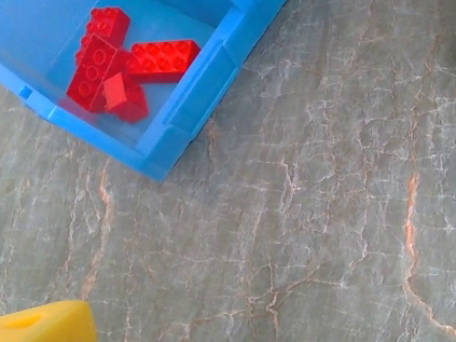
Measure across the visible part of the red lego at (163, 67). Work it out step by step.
True size ≈ 3.5 cm
Opposite edges: (163, 42), (163, 82)
Size in pixels = 82 - 42 = 40 px
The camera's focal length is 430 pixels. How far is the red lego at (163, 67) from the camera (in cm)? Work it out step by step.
Distance = focal length × true size / size in pixels = 430 × 3.5 / 40 = 37.6 cm
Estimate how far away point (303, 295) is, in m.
0.291
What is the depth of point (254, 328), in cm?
29.4
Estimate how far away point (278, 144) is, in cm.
33.3
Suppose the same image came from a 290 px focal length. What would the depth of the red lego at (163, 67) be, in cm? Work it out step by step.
Distance = focal length × true size / size in pixels = 290 × 3.5 / 40 = 25.4 cm
